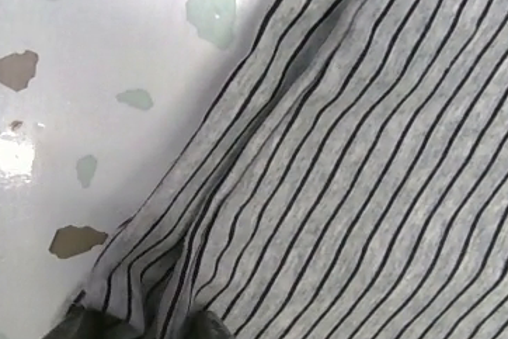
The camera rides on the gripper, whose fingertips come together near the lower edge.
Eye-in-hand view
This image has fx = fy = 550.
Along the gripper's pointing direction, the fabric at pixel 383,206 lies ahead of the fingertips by 0.02 metres.
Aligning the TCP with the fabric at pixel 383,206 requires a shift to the right.
